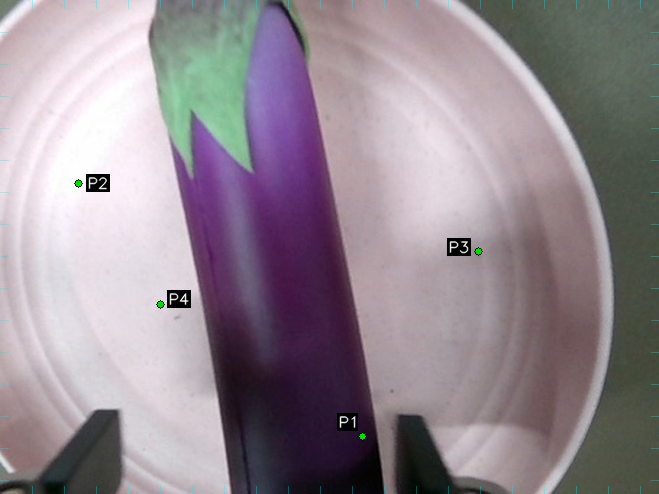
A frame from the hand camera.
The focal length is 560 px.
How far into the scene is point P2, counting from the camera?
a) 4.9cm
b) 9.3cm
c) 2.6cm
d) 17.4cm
d) 17.4cm
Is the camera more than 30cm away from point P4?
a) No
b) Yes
a) No
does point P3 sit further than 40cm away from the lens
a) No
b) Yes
a) No
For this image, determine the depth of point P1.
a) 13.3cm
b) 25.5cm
a) 13.3cm
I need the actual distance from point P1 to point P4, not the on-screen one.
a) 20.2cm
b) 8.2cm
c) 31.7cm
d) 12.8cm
b) 8.2cm
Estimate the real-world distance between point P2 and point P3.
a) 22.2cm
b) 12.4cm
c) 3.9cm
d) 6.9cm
b) 12.4cm
